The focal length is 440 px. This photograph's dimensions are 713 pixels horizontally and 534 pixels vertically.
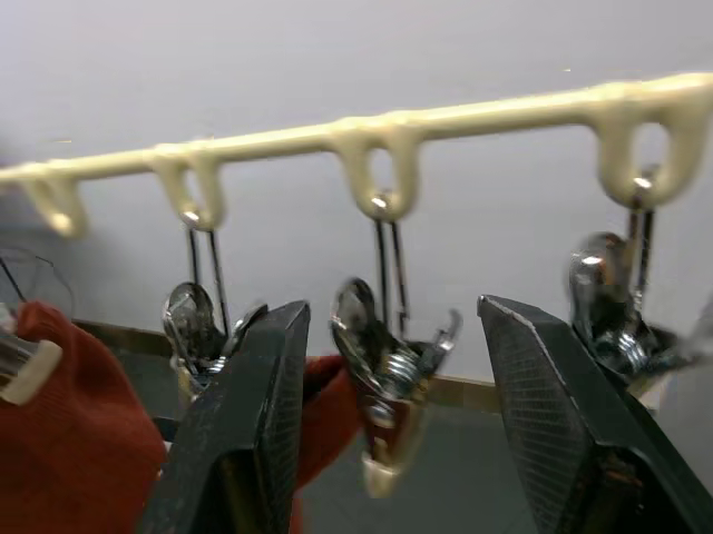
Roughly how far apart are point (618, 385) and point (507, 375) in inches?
1.01

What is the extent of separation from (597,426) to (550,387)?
0.034 feet

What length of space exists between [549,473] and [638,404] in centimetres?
1.8

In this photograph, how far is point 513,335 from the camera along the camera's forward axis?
0.288 feet

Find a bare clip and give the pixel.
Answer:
(383,373)

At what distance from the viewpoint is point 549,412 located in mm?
70

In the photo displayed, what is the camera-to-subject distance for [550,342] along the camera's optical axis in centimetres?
7.5

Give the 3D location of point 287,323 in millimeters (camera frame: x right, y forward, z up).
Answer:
(-14, 87, -12)

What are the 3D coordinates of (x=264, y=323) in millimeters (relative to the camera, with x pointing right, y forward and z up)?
(-19, 88, -12)

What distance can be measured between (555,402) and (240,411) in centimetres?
4.9

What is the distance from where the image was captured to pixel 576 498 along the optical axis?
0.210ft

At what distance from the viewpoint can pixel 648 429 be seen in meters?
0.062

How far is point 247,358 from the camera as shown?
75 mm

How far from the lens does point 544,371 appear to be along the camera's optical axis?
0.238 feet

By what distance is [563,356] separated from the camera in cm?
7.1
